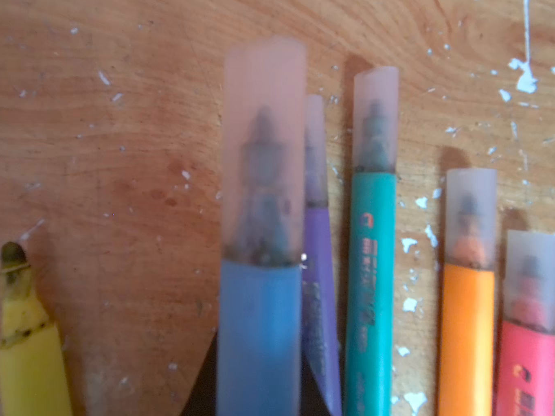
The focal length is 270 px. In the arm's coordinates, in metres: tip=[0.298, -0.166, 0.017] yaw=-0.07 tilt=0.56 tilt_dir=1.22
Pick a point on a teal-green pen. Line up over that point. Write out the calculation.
Teal-green pen: at (374, 156)
Going straight down, the gripper lands at: (244, 327)
Offset right in the image ≈ 0.046 m
Offset up in the image ≈ 0.058 m
Image right, in the arm's axes = (cos(yaw), sin(yaw)) = (cos(-0.07), sin(-0.07)) = (0.998, -0.070)
Image up, in the arm's axes = (-sin(yaw), cos(yaw)) = (0.070, 0.998)
Move = offset right × image right + offset up × image up = 0.046 × (0.998, -0.070) + 0.058 × (0.070, 0.998) = (0.050, 0.055) m
Goal = tip + move = (0.298, -0.166) + (0.050, 0.055) = (0.348, -0.111) m
Length of the move = √(0.050² + 0.055²) = 0.074 m
Lined up before moving (within 0.02 m)? 0.074 ≥ 0.02, so no
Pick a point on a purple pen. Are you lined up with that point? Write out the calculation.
Purple pen: at (320, 320)
Going straight down, the gripper lands at: (244, 327)
Offset right in the image ≈ 0.024 m
Offset up in the image ≈ 0.007 m
Image right, in the arm's axes = (cos(yaw), sin(yaw)) = (cos(-0.07), sin(-0.07)) = (0.998, -0.070)
Image up, in the arm's axes = (-sin(yaw), cos(yaw)) = (0.070, 0.998)
Move = offset right × image right + offset up × image up = 0.024 × (0.998, -0.070) + 0.007 × (0.070, 0.998) = (0.024, 0.005) m
Goal = tip + move = (0.298, -0.166) + (0.024, 0.005) = (0.322, -0.161) m
Length of the move = √(0.024² + 0.005²) = 0.025 m
Lined up (within 0.02 m)? 0.025 ≥ 0.02, so no
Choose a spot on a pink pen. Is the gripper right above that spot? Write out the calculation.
Pink pen: at (531, 283)
Going straight down, the gripper lands at: (244, 327)
Offset right in the image ≈ 0.116 m
Offset up in the image ≈ 0.011 m
Image right, in the arm's axes = (cos(yaw), sin(yaw)) = (cos(-0.07), sin(-0.07)) = (0.998, -0.070)
Image up, in the arm's axes = (-sin(yaw), cos(yaw)) = (0.070, 0.998)
Move = offset right × image right + offset up × image up = 0.116 × (0.998, -0.070) + 0.011 × (0.070, 0.998) = (0.117, 0.003) m
Goal = tip + move = (0.298, -0.166) + (0.117, 0.003) = (0.415, -0.163) m
Length of the move = √(0.117² + 0.003²) = 0.117 m
Lined up (within 0.02 m)? 0.117 ≥ 0.02, so no
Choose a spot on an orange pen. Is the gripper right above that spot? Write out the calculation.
Orange pen: at (469, 276)
Going straight down, the gripper lands at: (244, 327)
Offset right in the image ≈ 0.085 m
Offset up in the image ≈ 0.016 m
Image right, in the arm's axes = (cos(yaw), sin(yaw)) = (cos(-0.07), sin(-0.07)) = (0.998, -0.070)
Image up, in the arm's axes = (-sin(yaw), cos(yaw)) = (0.070, 0.998)
Move = offset right × image right + offset up × image up = 0.085 × (0.998, -0.070) + 0.016 × (0.070, 0.998) = (0.086, 0.010) m
Goal = tip + move = (0.298, -0.166) + (0.086, 0.010) = (0.384, -0.156) m
Length of the move = √(0.086² + 0.010²) = 0.087 m
Lined up (within 0.02 m)? 0.087 ≥ 0.02, so no
